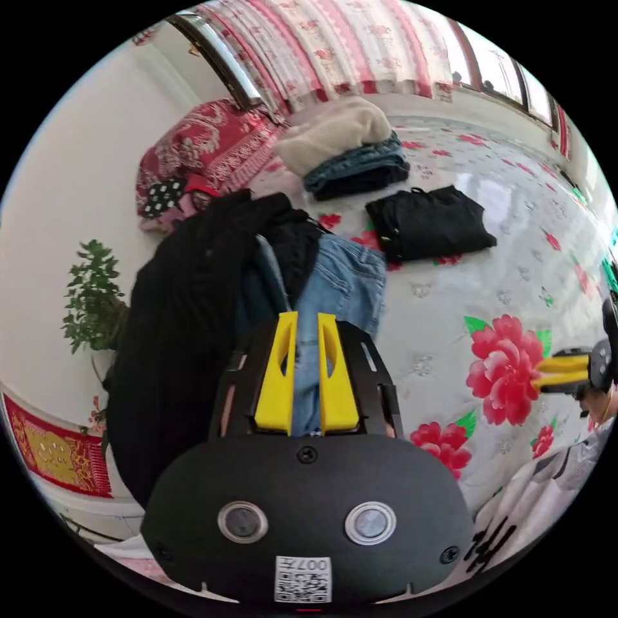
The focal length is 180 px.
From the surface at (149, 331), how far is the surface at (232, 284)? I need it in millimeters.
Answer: 165mm
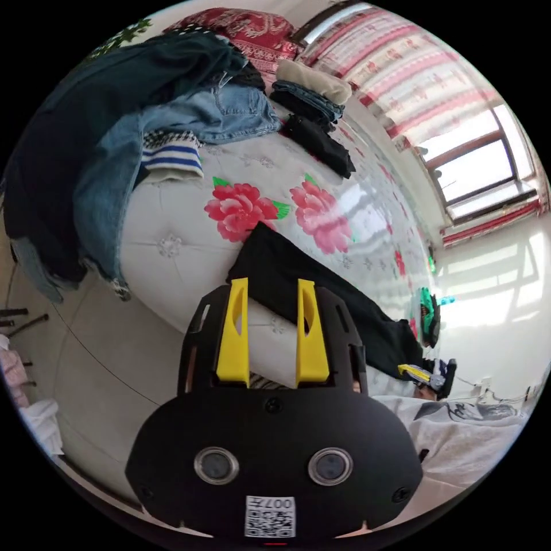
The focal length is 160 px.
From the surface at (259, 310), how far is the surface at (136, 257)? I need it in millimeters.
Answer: 197mm
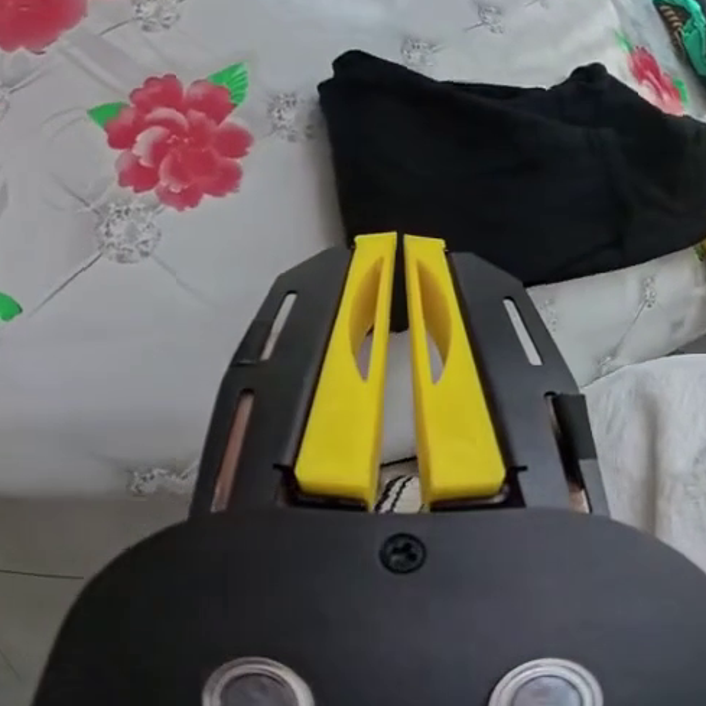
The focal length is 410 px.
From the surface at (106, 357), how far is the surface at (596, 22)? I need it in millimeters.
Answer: 672mm
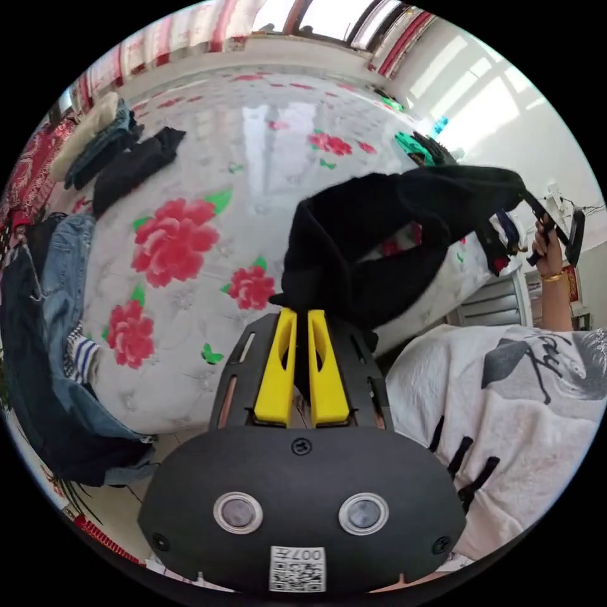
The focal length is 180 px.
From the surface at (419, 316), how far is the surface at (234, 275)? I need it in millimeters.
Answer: 439mm
